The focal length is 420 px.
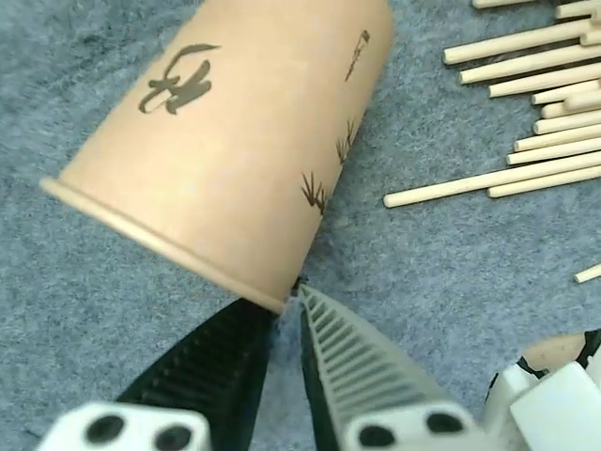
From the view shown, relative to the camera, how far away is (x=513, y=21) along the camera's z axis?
0.154 metres

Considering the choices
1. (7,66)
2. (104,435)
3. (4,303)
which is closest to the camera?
(104,435)

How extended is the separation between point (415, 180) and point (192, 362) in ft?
0.400

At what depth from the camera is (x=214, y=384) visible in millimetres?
90

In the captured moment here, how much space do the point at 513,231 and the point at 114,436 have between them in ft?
0.584

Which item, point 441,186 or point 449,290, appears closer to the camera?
point 441,186

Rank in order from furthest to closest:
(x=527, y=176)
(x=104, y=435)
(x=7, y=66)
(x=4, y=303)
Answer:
1. (x=4, y=303)
2. (x=527, y=176)
3. (x=7, y=66)
4. (x=104, y=435)

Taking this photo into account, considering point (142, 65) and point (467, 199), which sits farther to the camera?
point (467, 199)

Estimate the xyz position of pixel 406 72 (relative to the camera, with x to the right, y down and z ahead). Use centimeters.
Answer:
(4.0, -5.8, 16.1)

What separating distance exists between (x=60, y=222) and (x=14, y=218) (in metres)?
0.020

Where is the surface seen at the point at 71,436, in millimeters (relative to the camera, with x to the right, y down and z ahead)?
(-38, 35, 71)

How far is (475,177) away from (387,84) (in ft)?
0.177

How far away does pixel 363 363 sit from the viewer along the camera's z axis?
94 millimetres

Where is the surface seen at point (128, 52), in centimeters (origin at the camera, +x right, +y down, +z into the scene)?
(-6.3, -6.3, 15.5)

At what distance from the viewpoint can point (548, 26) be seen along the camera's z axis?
154mm

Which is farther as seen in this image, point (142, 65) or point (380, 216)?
point (380, 216)

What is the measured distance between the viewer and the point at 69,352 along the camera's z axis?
217mm

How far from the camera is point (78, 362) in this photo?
8.65 inches

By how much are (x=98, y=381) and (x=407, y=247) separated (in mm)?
175

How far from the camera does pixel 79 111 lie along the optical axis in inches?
6.44

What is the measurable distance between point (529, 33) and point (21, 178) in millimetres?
205

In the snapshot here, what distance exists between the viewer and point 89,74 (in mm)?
158

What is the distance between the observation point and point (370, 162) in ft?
0.574
